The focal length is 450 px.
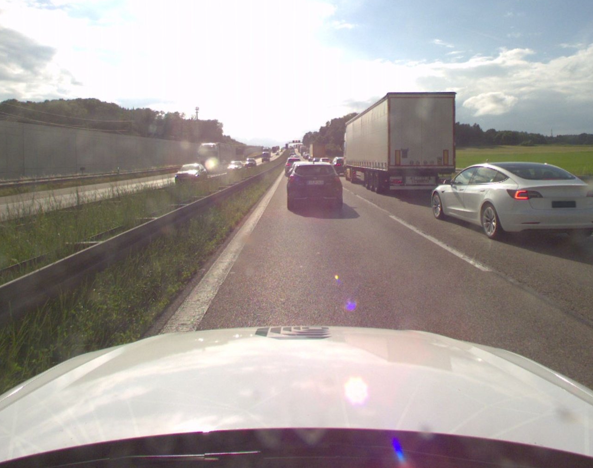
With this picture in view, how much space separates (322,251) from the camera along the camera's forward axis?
7668mm

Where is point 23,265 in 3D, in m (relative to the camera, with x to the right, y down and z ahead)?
(-2.13, 0.23, 3.54)

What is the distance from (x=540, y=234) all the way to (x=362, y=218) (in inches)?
168

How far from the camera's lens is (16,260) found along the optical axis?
159 inches

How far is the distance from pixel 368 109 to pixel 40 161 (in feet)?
118

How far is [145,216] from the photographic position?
6.33 meters

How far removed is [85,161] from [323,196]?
47297 millimetres

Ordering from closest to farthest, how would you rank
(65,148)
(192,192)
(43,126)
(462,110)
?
1. (192,192)
2. (462,110)
3. (43,126)
4. (65,148)

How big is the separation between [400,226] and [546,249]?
10.4 ft

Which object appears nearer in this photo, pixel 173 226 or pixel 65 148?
pixel 173 226

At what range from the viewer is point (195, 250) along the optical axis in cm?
738

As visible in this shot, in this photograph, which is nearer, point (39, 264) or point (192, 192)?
point (39, 264)

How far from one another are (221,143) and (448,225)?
5551cm

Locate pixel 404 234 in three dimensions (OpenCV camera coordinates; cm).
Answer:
(216, -2, 918)

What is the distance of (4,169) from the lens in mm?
37700

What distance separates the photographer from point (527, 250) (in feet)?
25.0

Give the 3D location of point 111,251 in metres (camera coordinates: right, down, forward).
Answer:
(-2.07, 0.18, 5.09)

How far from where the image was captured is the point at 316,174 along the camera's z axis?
13582mm

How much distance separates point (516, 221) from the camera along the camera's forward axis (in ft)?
26.3

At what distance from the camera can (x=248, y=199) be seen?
1514 cm

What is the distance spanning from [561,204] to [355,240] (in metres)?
3.58

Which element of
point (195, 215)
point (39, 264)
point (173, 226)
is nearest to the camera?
point (39, 264)
